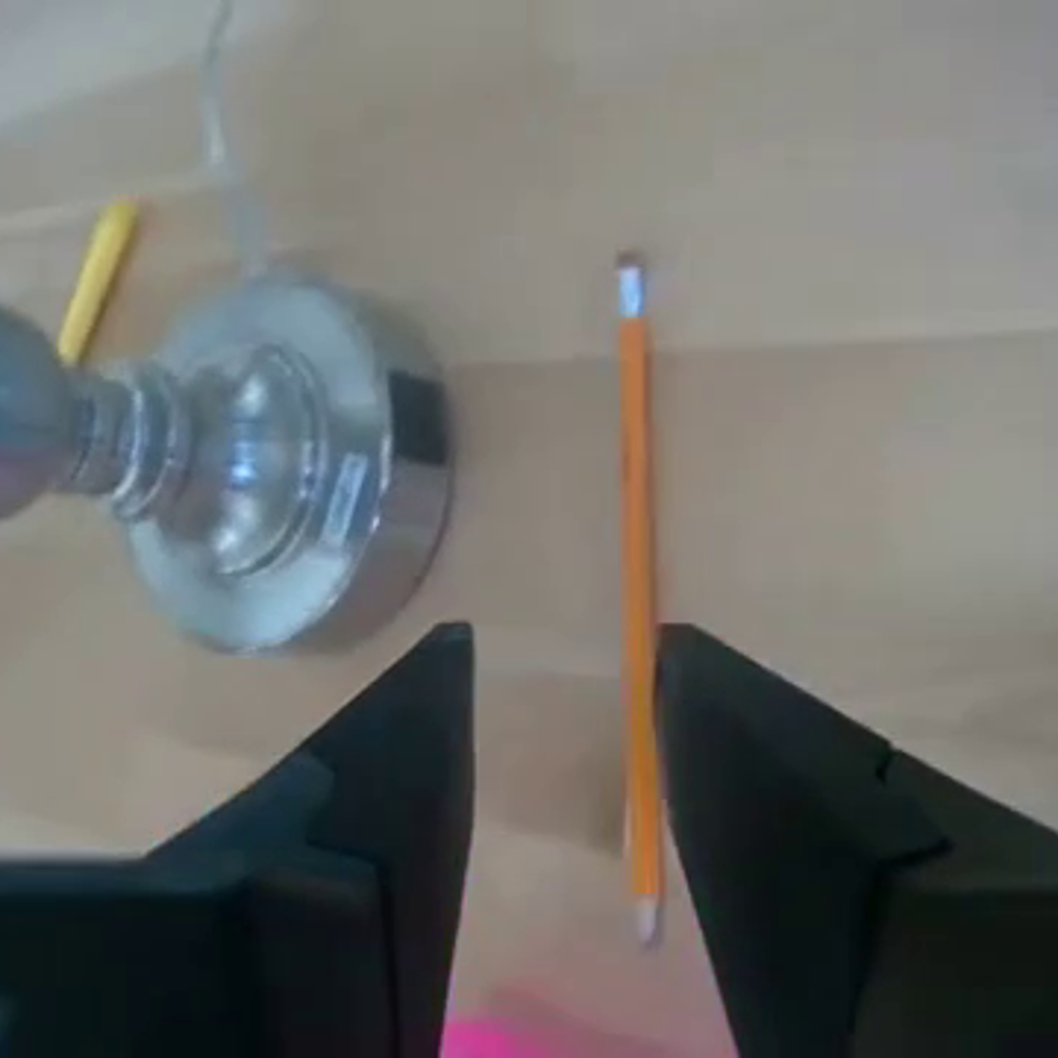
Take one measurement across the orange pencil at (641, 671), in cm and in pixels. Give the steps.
Real size ≈ 18.9 cm
Edge pixels: (634, 259), (646, 941)
Apparent size = √((646 - 634)² + (941 - 259)²) = 682 px
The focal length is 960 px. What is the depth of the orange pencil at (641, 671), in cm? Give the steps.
Distance from the camera = focal length × real size / apparent size = 960 × 18.9 / 682 = 26.6 cm
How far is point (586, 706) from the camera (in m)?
0.273
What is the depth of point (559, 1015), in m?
0.269
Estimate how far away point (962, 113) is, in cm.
22.7
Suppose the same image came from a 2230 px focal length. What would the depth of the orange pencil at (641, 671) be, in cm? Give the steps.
Distance from the camera = focal length × real size / apparent size = 2230 × 18.9 / 682 = 61.8 cm
